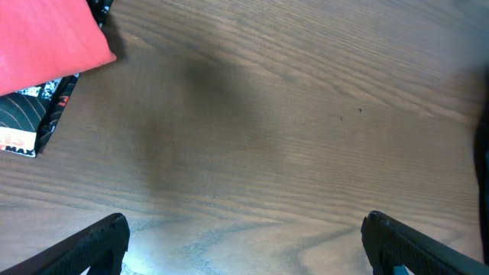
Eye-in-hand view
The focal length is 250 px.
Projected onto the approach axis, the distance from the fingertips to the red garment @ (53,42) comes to 14.0 centimeters.
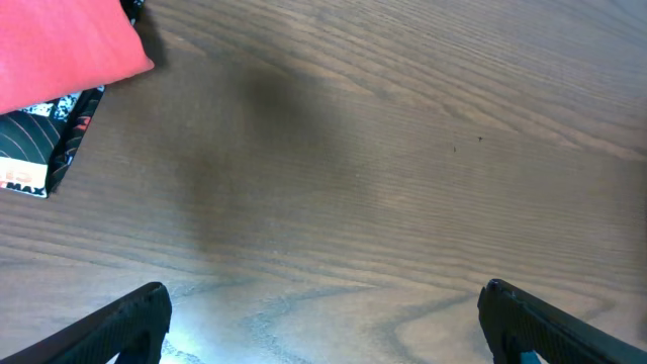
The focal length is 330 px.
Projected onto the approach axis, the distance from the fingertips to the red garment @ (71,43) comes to 14.0 centimeters.
